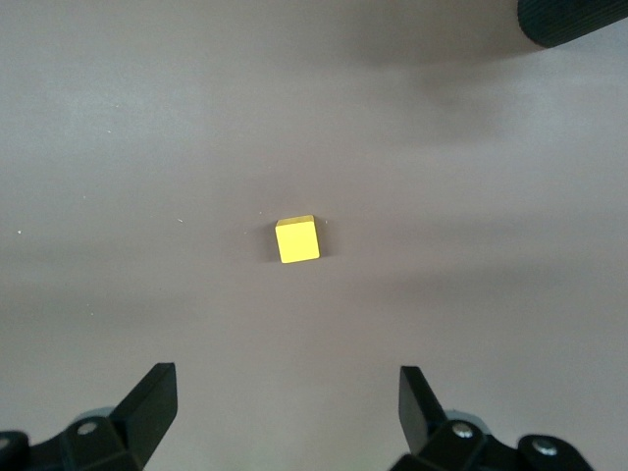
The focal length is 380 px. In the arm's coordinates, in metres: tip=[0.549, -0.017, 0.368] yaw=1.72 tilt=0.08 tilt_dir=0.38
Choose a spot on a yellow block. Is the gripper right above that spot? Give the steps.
Yellow block: pixel (297, 240)
Where the gripper would land: (300, 236)
Error right in the image: about -0.004 m
Error up in the image: about -0.006 m
Image right, in the arm's axes = (cos(yaw), sin(yaw)) = (cos(1.72), sin(1.72)) = (-0.149, 0.989)
Image up, in the arm's axes = (-sin(yaw), cos(yaw)) = (-0.989, -0.149)
Move = error right * image right + error up * image up = -0.004 * (-0.149, 0.989) + (-0.006) * (-0.989, -0.149) = (0.007, -0.003) m
Goal = tip + move = (0.549, -0.017) + (0.007, -0.003) = (0.556, -0.020) m
Length of the move = sqrt(0.007^2 + (-0.003)^2) = 0.008 m
Lined up (within 0.02 m)? 0.008 < 0.02, so yes
